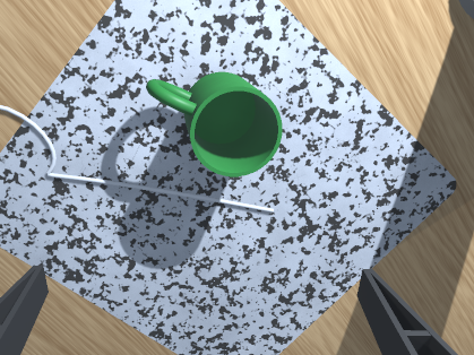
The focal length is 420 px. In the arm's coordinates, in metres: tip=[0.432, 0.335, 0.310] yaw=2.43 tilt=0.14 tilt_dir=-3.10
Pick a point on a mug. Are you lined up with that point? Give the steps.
Mug: at (225, 121)
Going straight down, the gripper lands at: (172, 109)
Offset right in the image ≈ 0.045 m
Offset up in the image ≈ -0.011 m
Image right, in the arm's axes = (cos(yaw), sin(yaw)) = (cos(2.43), sin(2.43)) = (-0.757, 0.653)
Image up, in the arm's axes = (-sin(yaw), cos(yaw)) = (-0.653, -0.757)
Move = offset right × image right + offset up × image up = 0.045 × (-0.757, 0.653) + (-0.011) × (-0.653, -0.757) = (-0.027, 0.038) m
Target = tip + move = (0.432, 0.335) + (-0.027, 0.038) = (0.405, 0.373) m
Length of the move = √((-0.027)² + 0.038²) = 0.047 m
Lined up (within 0.02 m)? 0.047 ≥ 0.02, so no
